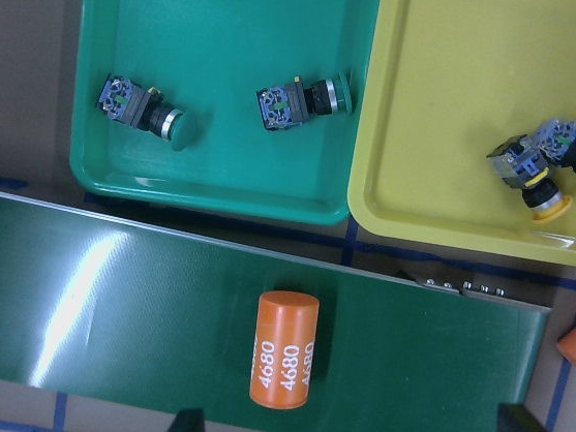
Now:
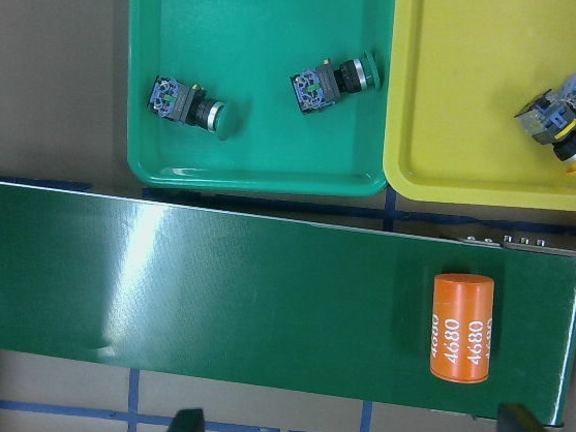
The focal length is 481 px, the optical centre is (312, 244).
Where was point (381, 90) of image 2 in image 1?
[352, 115]
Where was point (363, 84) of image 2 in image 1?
[334, 107]
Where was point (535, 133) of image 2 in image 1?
[505, 177]
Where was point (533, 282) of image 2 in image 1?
[488, 334]
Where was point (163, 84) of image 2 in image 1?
[116, 83]
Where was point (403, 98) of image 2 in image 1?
[375, 127]
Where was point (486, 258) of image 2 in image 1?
[445, 305]
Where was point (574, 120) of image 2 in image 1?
[546, 169]
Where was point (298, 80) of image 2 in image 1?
[265, 95]
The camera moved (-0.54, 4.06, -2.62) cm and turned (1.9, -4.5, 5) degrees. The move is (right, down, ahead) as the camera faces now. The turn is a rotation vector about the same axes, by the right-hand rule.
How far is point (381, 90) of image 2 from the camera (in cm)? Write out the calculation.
Match in image 1: (352, 115)
Lens distortion: small
Corrected for the turn = (352, 115) rotated by (-1.9, 4.5, -5) degrees = (379, 126)
Disparity in y = 126 - 90 = 36 px
Pixels from centre = 126 - 244 = -118 px
Depth = (focal length * move down - pixels from centre * move ahead) / disparity = (481 * 4.06 - (-118) * (-2.62)) / 36 = (1952.86 - 309.16) / 36 = 1643.7 / 36 = 45.7 cm
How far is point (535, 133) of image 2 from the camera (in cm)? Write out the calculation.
Match in image 1: (505, 177)
Lens distortion: small
Corrected for the turn = (505, 177) rotated by (-1.9, 4.5, -5) degrees = (543, 172)
Disparity in y = 172 - 133 = 39 px
Pixels from centre = 172 - 244 = -72 px
Depth = (focal length * move down - pixels from centre * move ahead) / disparity = (481 * 4.06 - (-72) * (-2.62)) / 39 = (1952.86 - 188.64) / 39 = 1764.22 / 39 = 45.2 cm
